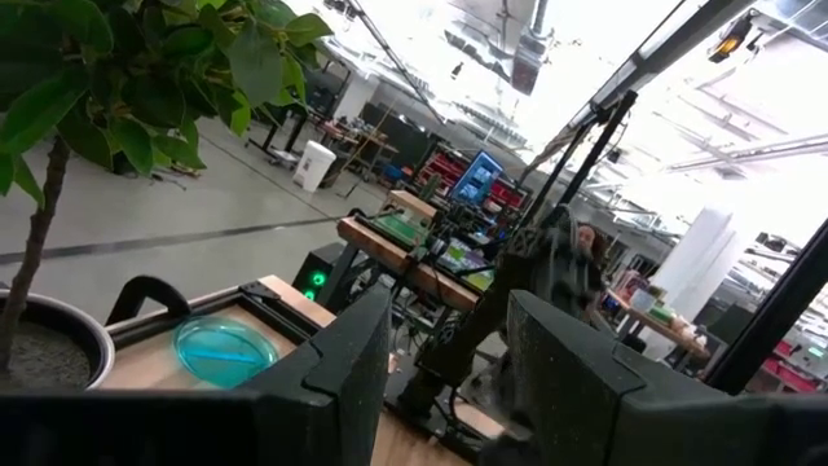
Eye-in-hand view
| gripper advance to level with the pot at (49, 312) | 20.3 centimetres. |
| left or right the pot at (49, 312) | Left. |
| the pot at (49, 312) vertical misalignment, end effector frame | 12.1 centimetres down. |
